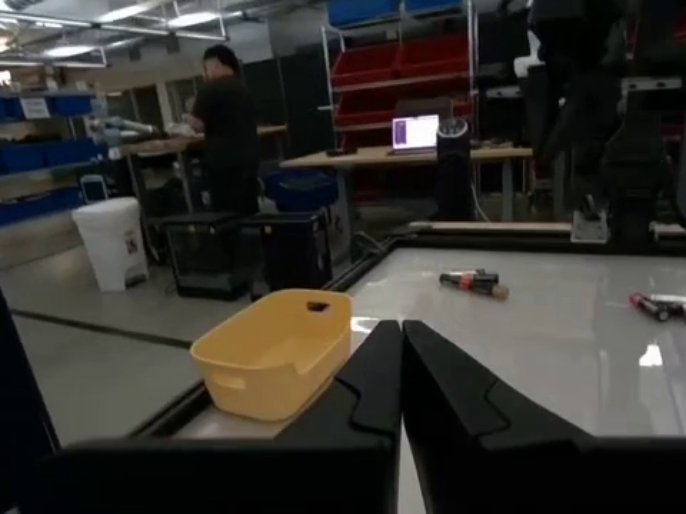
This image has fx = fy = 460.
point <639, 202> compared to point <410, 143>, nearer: point <639, 202>
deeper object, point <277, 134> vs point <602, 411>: point <277, 134>
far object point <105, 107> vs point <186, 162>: point <105, 107>
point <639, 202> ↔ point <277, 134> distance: 4.13 metres
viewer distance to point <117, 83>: 4.87 metres
